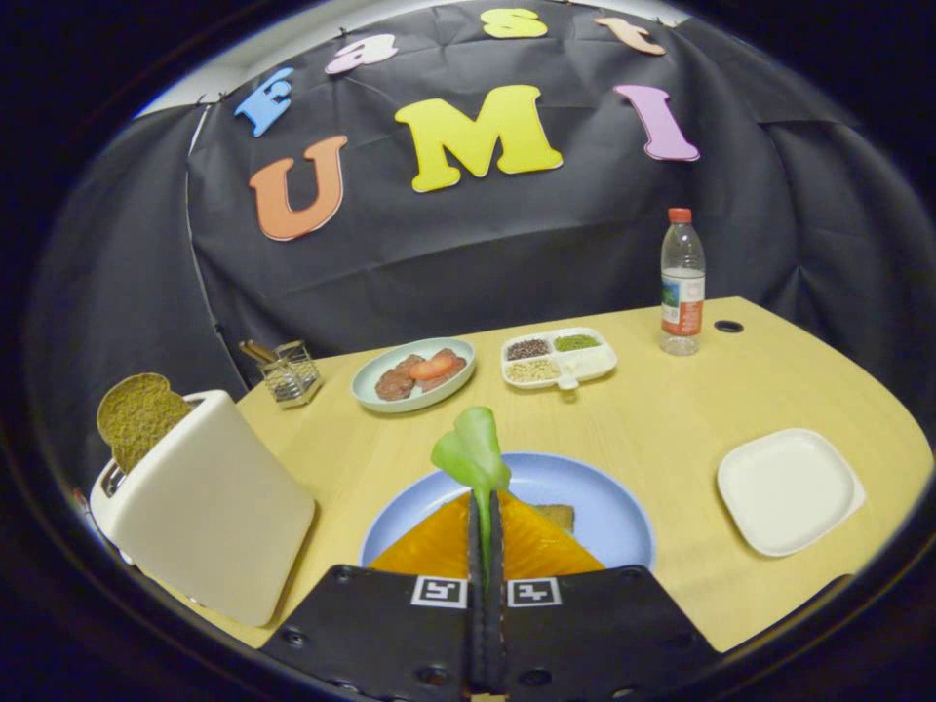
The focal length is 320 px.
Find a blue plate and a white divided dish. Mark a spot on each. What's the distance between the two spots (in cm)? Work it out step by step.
Blue plate: at (606, 512), depth ≈ 19.1 cm
White divided dish: at (592, 369), depth ≈ 39.7 cm
Gap across the image ≈ 12.0 cm
Depth gap = 39.7 - 19.1 = 20.6 cm
Straight-line distance = √(gap across the image² + depth gap²) = √(12.0² + 20.6²) = 23.8 cm
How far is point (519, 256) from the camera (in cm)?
67.9
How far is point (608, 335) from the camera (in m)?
0.52
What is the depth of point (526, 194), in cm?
61.7
